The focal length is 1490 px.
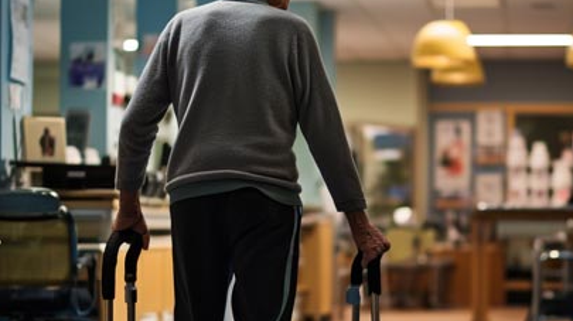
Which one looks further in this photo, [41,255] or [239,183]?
[41,255]

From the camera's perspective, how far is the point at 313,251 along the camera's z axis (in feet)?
43.1

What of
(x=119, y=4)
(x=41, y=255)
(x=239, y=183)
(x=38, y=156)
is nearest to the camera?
(x=239, y=183)

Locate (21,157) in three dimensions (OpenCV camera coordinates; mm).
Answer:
(-1313, -13, 7410)

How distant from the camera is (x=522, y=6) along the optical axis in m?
14.5

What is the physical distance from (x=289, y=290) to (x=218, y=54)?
652 millimetres

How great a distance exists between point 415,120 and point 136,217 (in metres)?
14.6

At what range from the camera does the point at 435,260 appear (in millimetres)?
17253

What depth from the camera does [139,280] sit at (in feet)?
25.2

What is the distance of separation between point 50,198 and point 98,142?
2.56m

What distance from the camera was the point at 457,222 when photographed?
18.8 m

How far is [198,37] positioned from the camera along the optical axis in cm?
398

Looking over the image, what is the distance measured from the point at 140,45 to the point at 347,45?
766 cm

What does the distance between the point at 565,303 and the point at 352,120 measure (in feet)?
29.3

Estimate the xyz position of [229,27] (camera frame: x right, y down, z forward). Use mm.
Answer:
(-150, -353, 3961)

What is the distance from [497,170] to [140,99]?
49.9 ft

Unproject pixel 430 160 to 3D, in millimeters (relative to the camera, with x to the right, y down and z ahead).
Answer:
(1860, 0, 19137)

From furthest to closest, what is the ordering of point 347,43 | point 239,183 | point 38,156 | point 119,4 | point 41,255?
point 347,43, point 119,4, point 38,156, point 41,255, point 239,183

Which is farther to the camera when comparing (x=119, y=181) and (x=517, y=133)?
(x=517, y=133)

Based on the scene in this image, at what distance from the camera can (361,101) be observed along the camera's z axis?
1873 cm

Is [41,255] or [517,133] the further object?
[517,133]

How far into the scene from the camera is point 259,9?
3.99 metres

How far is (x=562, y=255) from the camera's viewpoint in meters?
8.72
